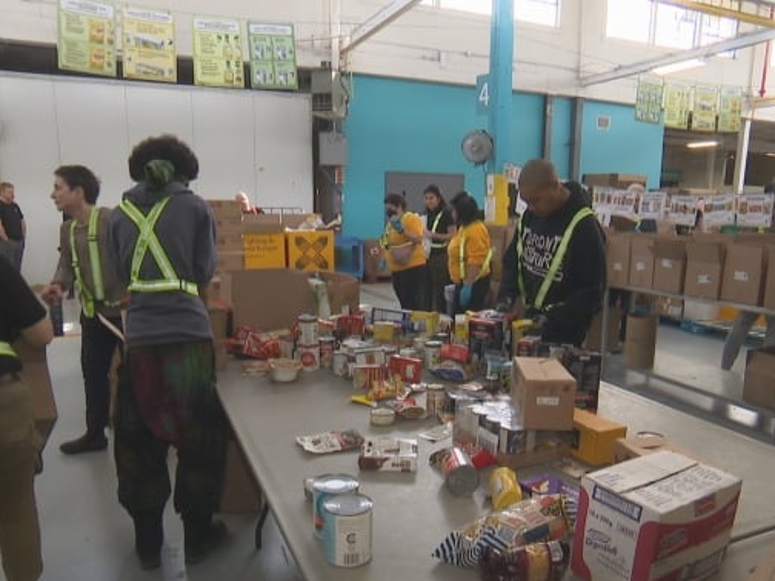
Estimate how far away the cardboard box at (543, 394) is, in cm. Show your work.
Opposite edges: (543, 357), (543, 431)
Actual size ≈ 18.8 cm
Size in the image = 431 - 357 = 74 px
Focal length ≈ 600 px
Distance = focal length · actual size / size in the image = 600 · 18.8 / 74 = 152.4 cm
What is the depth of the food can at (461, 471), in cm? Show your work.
Opposite edges: (459, 446), (459, 497)
Actual size ≈ 11.9 cm
Size in the image = 497 - 446 = 51 px
Distance = focal length · actual size / size in the image = 600 · 11.9 / 51 = 140.0 cm
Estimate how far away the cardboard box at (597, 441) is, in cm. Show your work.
Opposite edges: (594, 412), (594, 466)
Actual size ≈ 13.9 cm
Size in the image = 466 - 412 = 54 px
Distance = focal length · actual size / size in the image = 600 · 13.9 / 54 = 154.4 cm
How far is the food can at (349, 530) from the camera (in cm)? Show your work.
Opposite edges: (346, 493), (346, 568)
Actual size ≈ 14.0 cm
Size in the image = 568 - 493 = 75 px
Distance = focal length · actual size / size in the image = 600 · 14.0 / 75 = 112.0 cm
